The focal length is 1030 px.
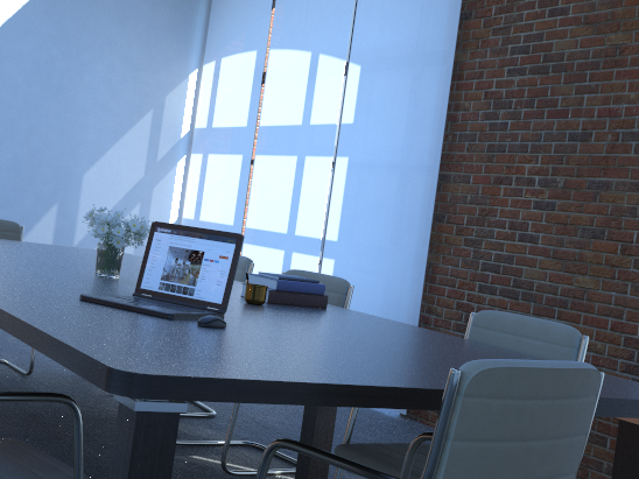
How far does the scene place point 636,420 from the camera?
9.76 feet

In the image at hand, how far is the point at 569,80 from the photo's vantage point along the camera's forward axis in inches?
233

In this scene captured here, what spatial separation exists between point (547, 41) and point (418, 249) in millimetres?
1558

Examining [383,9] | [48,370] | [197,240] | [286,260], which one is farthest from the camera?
[286,260]

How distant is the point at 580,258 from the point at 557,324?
202 cm

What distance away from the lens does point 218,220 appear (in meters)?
9.20

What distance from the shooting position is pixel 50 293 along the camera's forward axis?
11.1ft

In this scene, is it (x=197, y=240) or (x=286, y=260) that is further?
(x=286, y=260)

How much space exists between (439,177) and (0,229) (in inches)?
113

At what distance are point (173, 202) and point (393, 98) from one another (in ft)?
11.1

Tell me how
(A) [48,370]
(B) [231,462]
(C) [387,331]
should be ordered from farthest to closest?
(A) [48,370] > (B) [231,462] > (C) [387,331]

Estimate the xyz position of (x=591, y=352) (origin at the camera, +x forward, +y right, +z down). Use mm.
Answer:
(5578, 1429, 594)

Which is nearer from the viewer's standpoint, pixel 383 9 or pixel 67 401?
pixel 67 401

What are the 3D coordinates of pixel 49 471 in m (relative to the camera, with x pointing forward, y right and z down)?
(2.73, -0.72, 0.62)

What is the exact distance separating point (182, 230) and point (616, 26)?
10.5ft

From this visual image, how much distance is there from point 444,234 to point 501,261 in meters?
0.56

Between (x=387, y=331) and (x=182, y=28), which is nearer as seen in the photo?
(x=387, y=331)

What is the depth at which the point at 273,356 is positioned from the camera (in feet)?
8.52

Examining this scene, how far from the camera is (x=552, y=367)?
2.27m

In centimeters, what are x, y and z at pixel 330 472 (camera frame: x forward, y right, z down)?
(496, 5, 111)

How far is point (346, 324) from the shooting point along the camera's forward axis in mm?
3781

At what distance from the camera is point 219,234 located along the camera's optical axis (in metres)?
3.40

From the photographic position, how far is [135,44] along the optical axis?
9.55 metres
